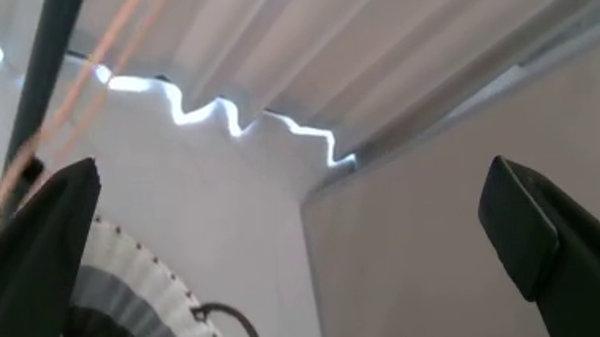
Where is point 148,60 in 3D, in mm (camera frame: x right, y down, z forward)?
(-414, -292, 1373)

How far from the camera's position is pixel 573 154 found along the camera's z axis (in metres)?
1.093

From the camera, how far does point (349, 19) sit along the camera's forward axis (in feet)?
4.243

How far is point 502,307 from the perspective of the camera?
3.642 ft

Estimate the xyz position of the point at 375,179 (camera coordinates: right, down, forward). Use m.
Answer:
(0.205, 0.032, 1.440)

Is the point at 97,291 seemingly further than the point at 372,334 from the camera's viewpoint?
No

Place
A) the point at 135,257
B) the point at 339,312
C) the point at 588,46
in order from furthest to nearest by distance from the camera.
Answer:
the point at 339,312
the point at 588,46
the point at 135,257

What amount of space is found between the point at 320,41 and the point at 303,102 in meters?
0.309

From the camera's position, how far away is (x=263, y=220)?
1.516 meters

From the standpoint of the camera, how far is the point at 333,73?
152.1cm

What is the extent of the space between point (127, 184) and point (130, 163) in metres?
0.061

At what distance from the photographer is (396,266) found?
52.03 inches

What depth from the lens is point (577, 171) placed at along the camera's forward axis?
1.079 meters

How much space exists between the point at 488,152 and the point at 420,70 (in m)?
0.396

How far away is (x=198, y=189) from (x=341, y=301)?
1.654 ft

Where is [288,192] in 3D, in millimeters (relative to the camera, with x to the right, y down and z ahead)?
(-39, 76, 1627)

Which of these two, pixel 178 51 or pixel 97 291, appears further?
pixel 178 51

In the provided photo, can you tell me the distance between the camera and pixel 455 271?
1206mm

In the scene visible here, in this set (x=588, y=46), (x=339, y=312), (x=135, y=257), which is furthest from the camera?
(x=339, y=312)

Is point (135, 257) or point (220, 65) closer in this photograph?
point (135, 257)

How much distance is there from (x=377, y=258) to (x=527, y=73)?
22.64 inches

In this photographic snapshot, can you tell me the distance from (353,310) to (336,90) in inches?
25.87

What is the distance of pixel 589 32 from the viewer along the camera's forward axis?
1204mm
